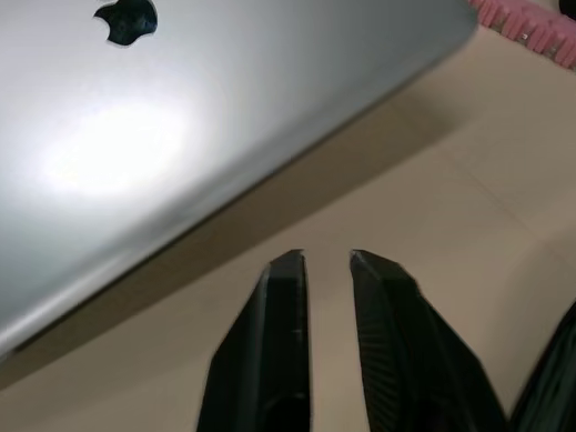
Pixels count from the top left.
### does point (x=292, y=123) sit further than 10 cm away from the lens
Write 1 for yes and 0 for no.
1

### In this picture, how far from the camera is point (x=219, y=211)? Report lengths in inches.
Roughly 6.8 in

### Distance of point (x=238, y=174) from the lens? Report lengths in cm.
Roughly 17.4 cm

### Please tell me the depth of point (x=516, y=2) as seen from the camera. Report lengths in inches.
Roughly 14.0 in

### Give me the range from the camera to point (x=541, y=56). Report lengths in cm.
Roughly 33.6 cm

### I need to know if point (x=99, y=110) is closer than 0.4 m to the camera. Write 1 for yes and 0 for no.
1

